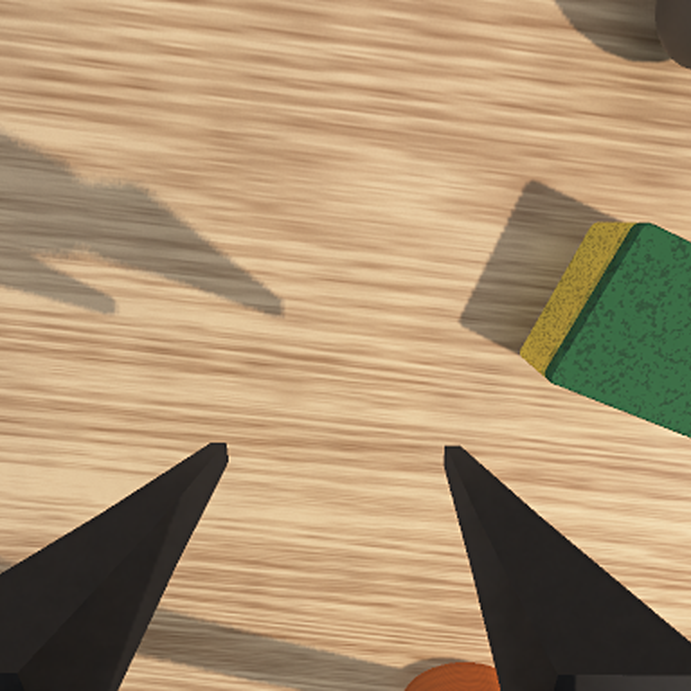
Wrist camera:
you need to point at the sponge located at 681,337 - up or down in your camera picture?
up
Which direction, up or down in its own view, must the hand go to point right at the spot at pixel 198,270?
up
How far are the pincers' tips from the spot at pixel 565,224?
approx. 14.5 cm
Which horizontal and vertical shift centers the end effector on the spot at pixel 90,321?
left: 12.8 cm, up: 2.9 cm
